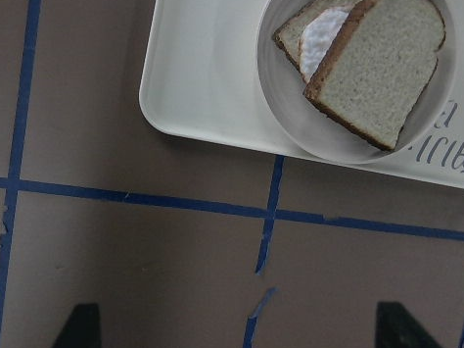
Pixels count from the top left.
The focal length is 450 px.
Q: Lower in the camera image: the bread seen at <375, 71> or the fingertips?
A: the fingertips
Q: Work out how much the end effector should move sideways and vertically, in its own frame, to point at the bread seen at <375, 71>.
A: 0.140m right and 0.100m up
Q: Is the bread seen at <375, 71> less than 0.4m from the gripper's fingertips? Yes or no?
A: yes
